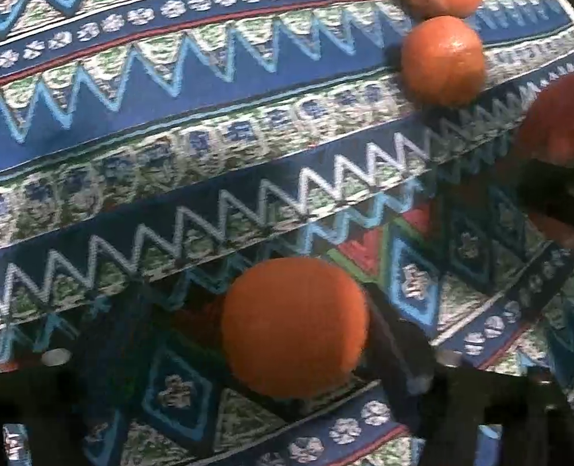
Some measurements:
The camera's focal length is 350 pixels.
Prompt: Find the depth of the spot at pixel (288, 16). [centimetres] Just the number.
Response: 16.1

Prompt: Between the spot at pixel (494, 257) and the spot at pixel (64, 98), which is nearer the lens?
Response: spot at pixel (64, 98)

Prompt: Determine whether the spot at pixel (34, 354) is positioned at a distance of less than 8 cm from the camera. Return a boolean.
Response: false

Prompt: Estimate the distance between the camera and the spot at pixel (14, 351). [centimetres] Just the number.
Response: 9.6

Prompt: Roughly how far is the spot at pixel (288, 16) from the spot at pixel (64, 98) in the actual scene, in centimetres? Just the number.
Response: 12.1

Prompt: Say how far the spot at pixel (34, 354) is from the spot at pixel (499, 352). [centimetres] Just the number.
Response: 20.0

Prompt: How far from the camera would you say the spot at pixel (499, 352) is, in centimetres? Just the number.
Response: 14.2

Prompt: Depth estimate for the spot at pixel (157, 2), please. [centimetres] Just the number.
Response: 14.0

